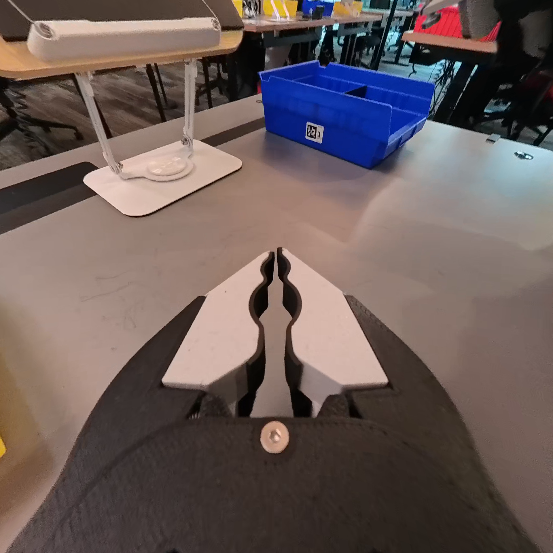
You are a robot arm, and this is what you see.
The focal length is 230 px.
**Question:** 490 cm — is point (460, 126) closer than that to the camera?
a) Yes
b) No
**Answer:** a) Yes

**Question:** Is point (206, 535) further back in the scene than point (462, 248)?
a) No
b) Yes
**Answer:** a) No

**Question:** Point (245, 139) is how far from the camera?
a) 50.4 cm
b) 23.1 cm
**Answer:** a) 50.4 cm

